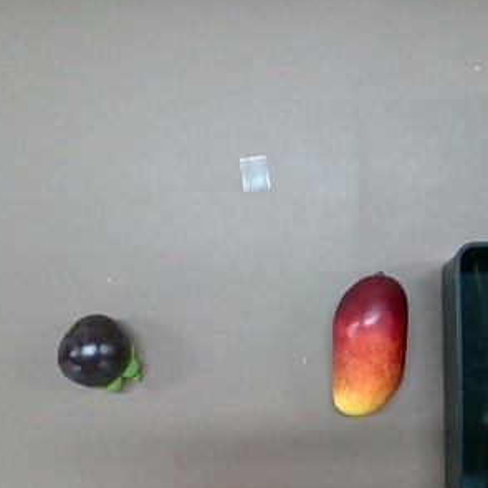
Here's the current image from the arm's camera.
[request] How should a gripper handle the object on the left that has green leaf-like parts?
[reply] Grip its rounded body gently
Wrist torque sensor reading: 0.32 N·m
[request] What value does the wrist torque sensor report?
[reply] 0.32 N·m
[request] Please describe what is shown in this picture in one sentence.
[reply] A dark purple round fruit with green leaf-like parts, a red and yellow mango-like fruit and a small pale square lie on a grey-brown surface, with part of a dark container at the right edge.
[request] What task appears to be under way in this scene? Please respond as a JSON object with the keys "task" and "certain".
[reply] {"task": "possibly picking up items from a surface and placing them in a tray", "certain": false}
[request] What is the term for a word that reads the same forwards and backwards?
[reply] A palindrome
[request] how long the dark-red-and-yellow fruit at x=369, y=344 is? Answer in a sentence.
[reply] It measures roughly 11.7 cm.
